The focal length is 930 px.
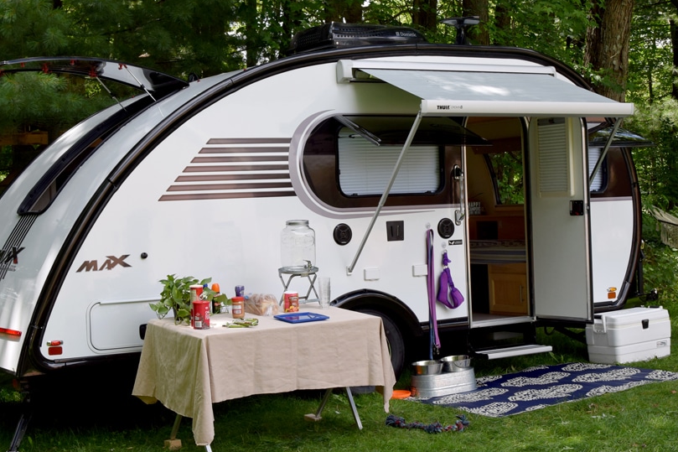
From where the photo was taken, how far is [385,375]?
5.76m

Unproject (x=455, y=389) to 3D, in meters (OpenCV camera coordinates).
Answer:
(0.89, 1.25, 7.09)

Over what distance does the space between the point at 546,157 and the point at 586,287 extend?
1.19 metres

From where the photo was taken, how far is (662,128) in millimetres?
15696

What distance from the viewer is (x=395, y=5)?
509 inches

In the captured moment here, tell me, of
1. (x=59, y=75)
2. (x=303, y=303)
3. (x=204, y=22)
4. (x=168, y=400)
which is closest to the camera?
(x=168, y=400)

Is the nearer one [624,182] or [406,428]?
[406,428]

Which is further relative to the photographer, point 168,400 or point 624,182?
point 624,182

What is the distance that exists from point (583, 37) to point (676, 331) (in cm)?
786

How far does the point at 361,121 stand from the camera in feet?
23.0

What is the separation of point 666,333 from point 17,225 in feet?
18.5

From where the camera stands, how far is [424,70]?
723cm

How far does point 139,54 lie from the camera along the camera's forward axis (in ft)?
30.0

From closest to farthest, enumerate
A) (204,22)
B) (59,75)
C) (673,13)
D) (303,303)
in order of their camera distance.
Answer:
(303,303) → (59,75) → (204,22) → (673,13)

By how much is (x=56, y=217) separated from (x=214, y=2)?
3.95 m

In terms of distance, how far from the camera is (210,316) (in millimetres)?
5728

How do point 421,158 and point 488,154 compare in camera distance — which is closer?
point 421,158

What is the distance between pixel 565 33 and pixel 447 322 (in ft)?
19.2

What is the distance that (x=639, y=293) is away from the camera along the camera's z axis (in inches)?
340

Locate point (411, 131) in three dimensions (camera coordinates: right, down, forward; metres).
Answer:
(0.48, -0.63, 6.15)

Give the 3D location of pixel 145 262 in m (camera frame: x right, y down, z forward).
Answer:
(-1.25, 0.24, 5.99)

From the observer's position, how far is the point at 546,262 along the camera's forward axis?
8218mm

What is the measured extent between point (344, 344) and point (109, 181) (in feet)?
5.83
